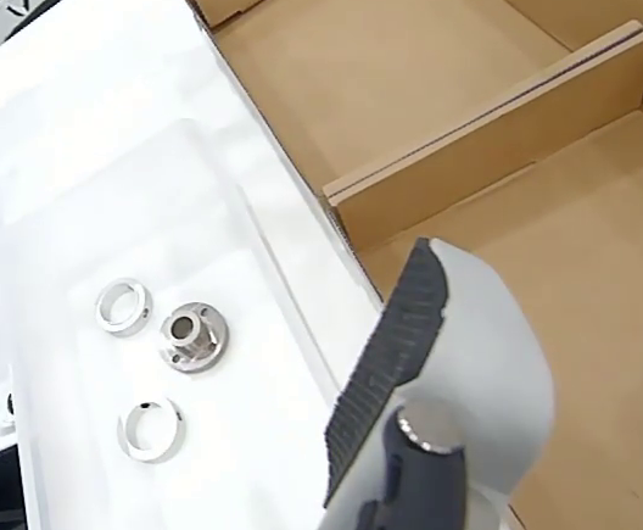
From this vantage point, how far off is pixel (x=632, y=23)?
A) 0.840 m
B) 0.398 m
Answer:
B
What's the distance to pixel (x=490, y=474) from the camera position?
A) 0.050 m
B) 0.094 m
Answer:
B
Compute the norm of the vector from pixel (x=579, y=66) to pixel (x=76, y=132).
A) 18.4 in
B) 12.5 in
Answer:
A
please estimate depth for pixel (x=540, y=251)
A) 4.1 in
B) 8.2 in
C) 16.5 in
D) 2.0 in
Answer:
C
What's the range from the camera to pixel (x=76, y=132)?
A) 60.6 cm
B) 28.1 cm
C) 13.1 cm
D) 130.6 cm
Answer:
A
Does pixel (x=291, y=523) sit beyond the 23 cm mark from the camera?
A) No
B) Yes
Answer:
B
